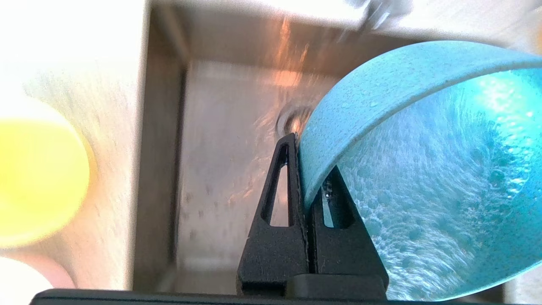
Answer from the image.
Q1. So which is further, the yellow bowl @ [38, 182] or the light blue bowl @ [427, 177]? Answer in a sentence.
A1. The yellow bowl is further away.

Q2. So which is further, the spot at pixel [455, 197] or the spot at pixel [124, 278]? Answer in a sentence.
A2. The spot at pixel [124, 278] is further away.

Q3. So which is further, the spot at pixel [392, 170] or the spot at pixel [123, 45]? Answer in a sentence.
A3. The spot at pixel [123, 45] is further away.

